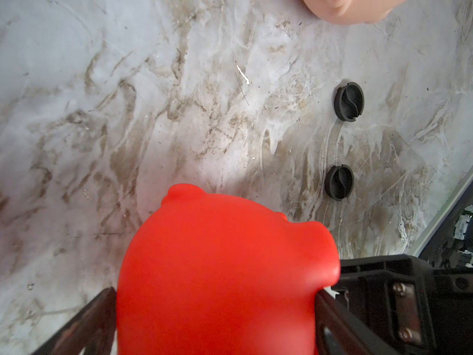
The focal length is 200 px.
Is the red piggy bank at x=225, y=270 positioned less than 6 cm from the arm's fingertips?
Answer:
Yes.
